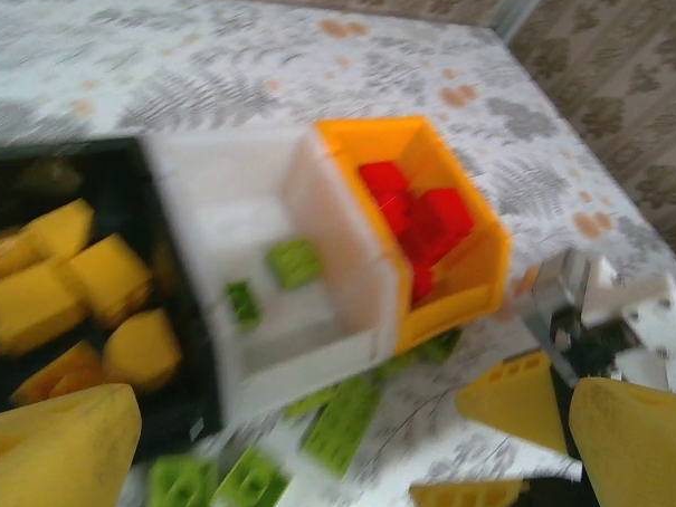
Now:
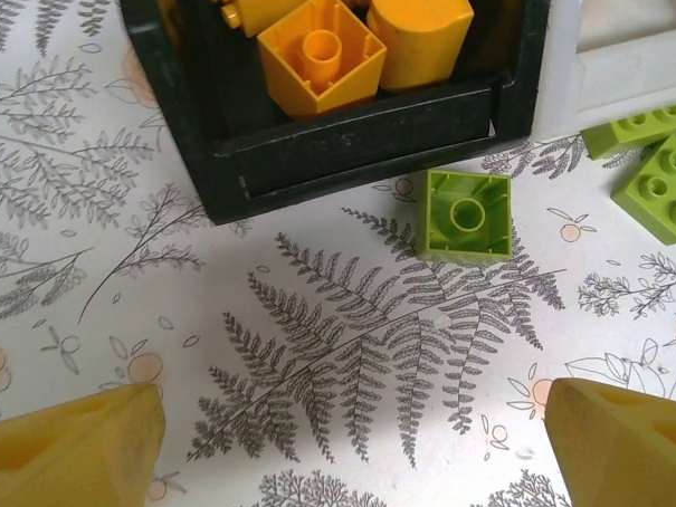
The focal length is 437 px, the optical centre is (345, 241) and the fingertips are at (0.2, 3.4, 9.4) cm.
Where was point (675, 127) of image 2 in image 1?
[330, 397]
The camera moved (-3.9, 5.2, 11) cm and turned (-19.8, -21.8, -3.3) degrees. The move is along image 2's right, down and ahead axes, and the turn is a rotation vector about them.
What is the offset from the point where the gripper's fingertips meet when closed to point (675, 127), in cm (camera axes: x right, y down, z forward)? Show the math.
Match in image 1: (330, 397)
Lens distortion: small
Without the rotation = (330, 397) rotated by (19.8, 21.8, 3.3) degrees = (495, 246)
Disparity in x = 495 - 675 = -180 px
Pixels from centre = 495 - 345 = 150 px
Depth = (focal length * move right - pixels from centre * move ahead) / disparity = (437 * (-3.9) - 150 * 11) / (-180) = (-1704.3 - 1650) / (-180) = -3354.3 / (-180) = 18.6 cm
Right of the camera ~ 14.2 cm
Down from the camera ~ -4.9 cm
Offset = (right, down, depth) - fingertips = (14.2, -4.9, 18.6) - (0.2, 3.4, 9.4) = (14.0, -8.3, 9.2) cm
Between the fingers? no
